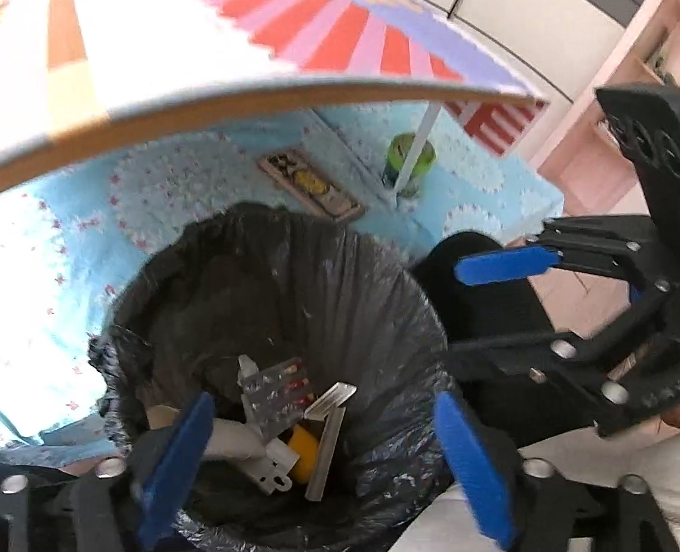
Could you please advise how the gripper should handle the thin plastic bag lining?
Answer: Please grip it gently and avoid pulling sharply, as thin plastic can tear easily.
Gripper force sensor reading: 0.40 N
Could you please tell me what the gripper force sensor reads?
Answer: It reads 0.40 N.
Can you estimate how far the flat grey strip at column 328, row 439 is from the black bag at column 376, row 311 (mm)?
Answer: 129
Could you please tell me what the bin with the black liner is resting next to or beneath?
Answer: The bin is beside the blue patterned fabric, near the edge of the colourful tabletop.
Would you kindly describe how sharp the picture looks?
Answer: The picture is somewhat soft and grainy, though the main objects are still recognisable.
